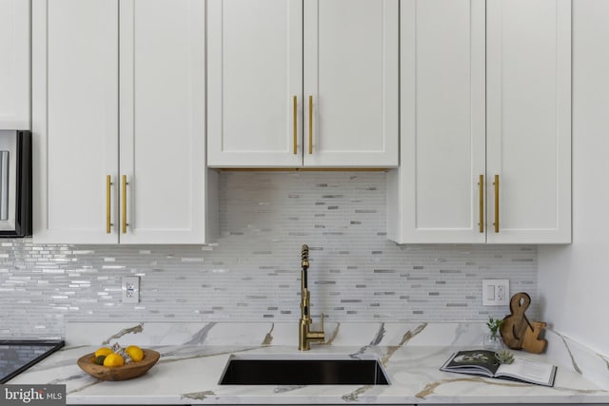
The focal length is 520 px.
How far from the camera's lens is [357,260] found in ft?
7.39

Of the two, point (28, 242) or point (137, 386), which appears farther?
point (28, 242)

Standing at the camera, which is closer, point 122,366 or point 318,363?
point 122,366

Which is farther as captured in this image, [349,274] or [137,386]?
[349,274]

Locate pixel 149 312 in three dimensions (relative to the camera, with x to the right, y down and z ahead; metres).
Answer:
(-0.67, 0.47, 2.23)

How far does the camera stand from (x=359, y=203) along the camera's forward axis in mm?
2256

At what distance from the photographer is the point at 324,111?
193 cm

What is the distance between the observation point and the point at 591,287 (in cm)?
183

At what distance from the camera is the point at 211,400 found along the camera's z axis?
5.36ft

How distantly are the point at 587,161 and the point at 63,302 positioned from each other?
217 cm

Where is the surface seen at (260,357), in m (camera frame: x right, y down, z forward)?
(-0.18, 0.62, 2.09)

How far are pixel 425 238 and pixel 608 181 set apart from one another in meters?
0.64

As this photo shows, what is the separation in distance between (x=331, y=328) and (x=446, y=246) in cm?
61

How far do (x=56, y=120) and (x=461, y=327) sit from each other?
1836 mm

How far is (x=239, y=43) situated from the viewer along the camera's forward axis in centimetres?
193

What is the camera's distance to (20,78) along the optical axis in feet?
6.26

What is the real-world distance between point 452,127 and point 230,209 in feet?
3.22

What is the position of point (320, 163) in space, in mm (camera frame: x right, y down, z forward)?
(59, -150, 1933)

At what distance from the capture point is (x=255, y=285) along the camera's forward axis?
224cm

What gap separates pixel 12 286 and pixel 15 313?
0.38 feet

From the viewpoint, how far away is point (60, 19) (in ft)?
6.29
